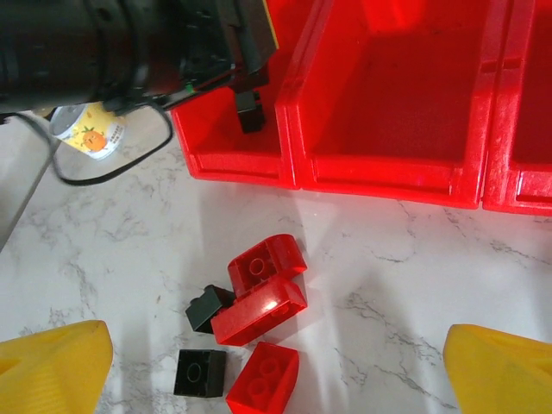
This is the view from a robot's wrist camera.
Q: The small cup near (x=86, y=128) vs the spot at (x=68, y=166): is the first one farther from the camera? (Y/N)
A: N.
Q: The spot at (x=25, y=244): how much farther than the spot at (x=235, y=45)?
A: Roughly 0.306 metres.
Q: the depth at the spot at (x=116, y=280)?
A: Roughly 0.364 metres.
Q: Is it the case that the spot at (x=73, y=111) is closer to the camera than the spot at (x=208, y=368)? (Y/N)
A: N.
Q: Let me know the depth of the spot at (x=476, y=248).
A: Roughly 0.213 metres.
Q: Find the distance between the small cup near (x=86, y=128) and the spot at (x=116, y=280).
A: Roughly 0.208 metres.
